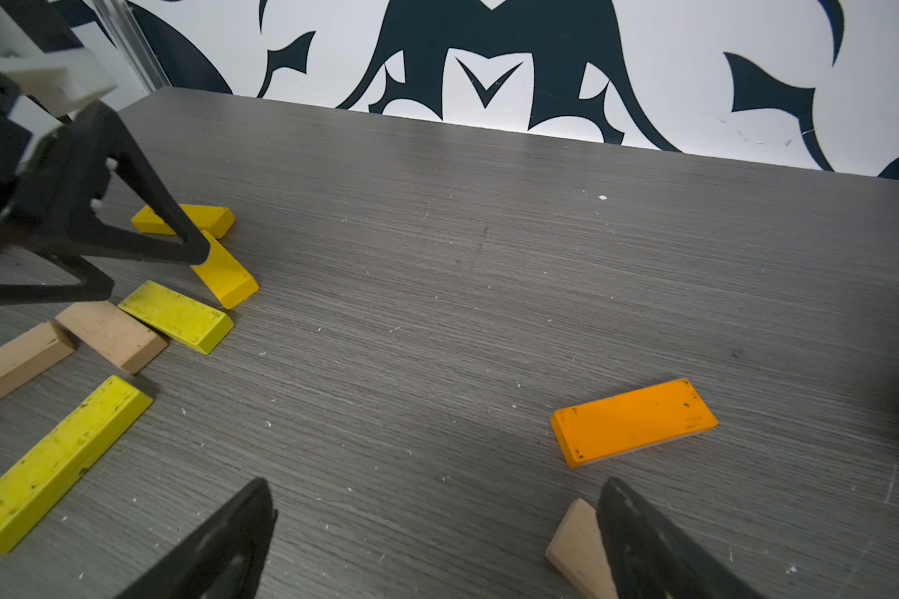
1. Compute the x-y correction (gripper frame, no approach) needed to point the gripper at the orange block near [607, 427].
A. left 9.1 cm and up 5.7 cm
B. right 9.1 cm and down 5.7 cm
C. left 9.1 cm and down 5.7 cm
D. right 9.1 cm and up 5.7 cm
B
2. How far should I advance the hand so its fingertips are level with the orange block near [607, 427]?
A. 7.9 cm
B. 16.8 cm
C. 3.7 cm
A
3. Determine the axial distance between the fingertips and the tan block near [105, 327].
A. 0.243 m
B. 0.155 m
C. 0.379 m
B
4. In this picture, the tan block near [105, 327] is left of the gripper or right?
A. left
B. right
A
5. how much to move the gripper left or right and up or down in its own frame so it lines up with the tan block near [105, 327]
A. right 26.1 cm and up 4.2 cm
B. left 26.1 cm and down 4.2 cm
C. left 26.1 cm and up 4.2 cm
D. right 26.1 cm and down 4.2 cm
B
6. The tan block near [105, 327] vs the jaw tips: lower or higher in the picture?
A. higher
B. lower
A
